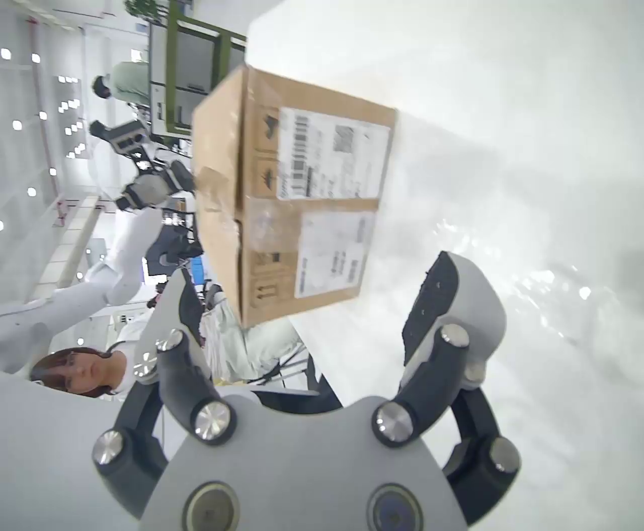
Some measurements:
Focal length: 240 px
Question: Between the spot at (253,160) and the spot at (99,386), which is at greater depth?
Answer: spot at (99,386)

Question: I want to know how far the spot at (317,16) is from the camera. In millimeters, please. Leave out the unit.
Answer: 356

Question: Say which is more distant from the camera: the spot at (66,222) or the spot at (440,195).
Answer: spot at (66,222)

